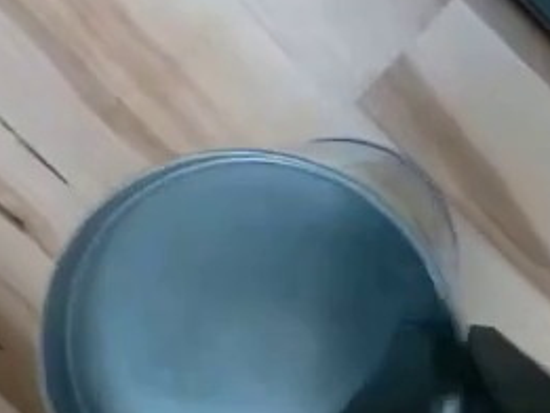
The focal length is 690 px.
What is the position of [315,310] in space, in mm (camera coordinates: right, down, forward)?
(7, 17, 109)

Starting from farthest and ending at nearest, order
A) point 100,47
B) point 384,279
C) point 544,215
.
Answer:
1. point 100,47
2. point 544,215
3. point 384,279

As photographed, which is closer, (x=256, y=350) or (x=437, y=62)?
(x=256, y=350)

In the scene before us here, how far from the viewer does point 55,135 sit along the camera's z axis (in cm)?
20.7

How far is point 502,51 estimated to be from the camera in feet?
0.58

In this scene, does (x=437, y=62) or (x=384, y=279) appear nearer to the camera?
(x=384, y=279)

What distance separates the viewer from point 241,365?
0.363 ft

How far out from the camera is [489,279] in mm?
184

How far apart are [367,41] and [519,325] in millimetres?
88

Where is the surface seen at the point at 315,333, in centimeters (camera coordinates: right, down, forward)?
(0.7, 2.0, 10.8)

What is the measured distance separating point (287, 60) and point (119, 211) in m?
0.09

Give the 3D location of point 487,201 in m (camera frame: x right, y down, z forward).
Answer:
(0.058, -0.001, 0.182)

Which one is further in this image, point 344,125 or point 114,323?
point 344,125

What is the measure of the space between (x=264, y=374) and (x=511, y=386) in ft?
0.14

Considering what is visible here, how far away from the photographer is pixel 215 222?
11.3 centimetres

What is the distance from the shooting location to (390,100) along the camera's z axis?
184 millimetres

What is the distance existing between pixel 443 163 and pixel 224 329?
0.10 m

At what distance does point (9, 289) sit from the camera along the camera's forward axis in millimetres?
218

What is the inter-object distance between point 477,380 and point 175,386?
5.2 cm

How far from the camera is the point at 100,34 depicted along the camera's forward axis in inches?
7.87

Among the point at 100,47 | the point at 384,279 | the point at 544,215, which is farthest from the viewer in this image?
the point at 100,47

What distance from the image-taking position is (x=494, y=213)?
0.18 m

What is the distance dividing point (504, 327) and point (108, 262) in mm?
116
